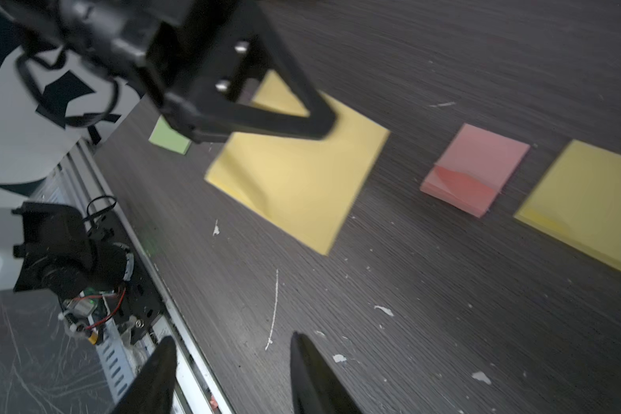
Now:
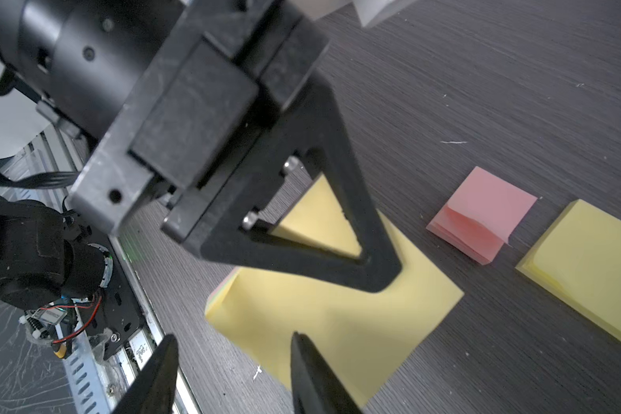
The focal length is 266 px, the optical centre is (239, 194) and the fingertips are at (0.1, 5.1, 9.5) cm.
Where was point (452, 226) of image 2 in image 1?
[444, 183]
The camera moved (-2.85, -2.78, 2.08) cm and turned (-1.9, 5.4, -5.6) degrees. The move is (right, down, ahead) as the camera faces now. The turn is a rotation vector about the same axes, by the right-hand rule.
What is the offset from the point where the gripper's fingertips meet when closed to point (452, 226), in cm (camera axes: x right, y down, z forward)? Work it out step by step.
Match in image 1: (444, 183)
Lens distortion: small
With the camera's turn undone = (444, 183) rotated by (1.9, -5.4, 5.6) degrees = (407, 193)
Parallax in x = 407 - 452 = -45 px
Pixels from centre = 407 - 239 = 168 px
Depth = (focal length × move right - pixels from centre × move ahead) / parallax = (266 × (-2.85) - 168 × 2.08) / (-45) = (-758.1 - 349.44) / (-45) = -1107.54 / (-45) = 24.6 cm
Right of the camera ≈ 19.8 cm
Down from the camera ≈ 2.7 cm
From the fingertips = (right, down, depth) - fingertips = (19.8, 2.7, 24.6) - (0.1, 5.1, 9.5) = (19.7, -2.4, 15.1) cm
Between the fingers? no
